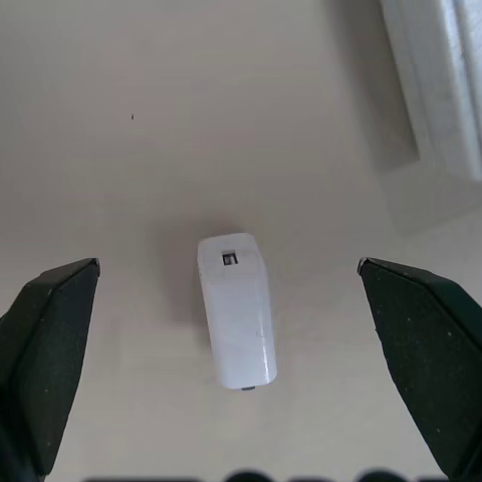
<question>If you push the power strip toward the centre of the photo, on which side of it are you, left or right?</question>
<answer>right</answer>
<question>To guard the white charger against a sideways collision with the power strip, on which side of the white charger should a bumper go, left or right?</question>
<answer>right</answer>
